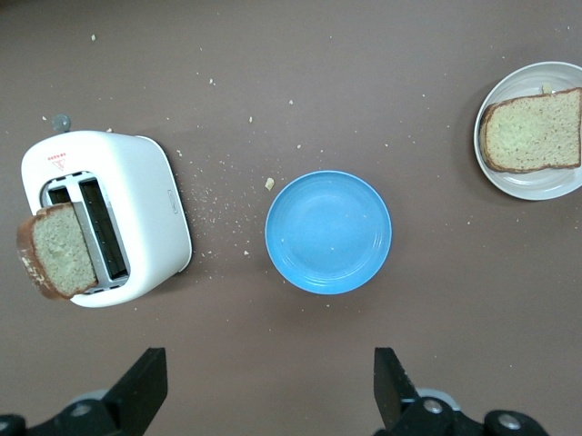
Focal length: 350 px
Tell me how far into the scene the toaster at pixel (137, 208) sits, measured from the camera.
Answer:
439 mm
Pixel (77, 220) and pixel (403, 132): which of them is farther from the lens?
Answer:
Pixel (403, 132)
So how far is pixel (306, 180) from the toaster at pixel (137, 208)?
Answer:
248 mm
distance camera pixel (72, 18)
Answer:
554 mm
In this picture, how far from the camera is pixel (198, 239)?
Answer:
594 mm
